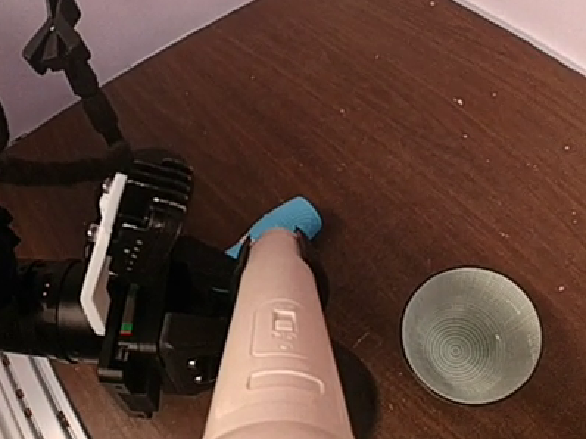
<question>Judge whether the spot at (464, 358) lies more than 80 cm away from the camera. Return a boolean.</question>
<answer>false</answer>
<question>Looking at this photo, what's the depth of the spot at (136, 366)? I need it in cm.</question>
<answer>22.3</answer>
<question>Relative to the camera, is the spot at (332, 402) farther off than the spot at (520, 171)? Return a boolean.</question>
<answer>false</answer>
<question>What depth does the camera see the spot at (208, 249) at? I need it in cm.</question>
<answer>26.5</answer>
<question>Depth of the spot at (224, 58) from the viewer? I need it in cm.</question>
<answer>64.4</answer>
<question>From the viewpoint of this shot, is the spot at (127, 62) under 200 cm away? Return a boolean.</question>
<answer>true</answer>
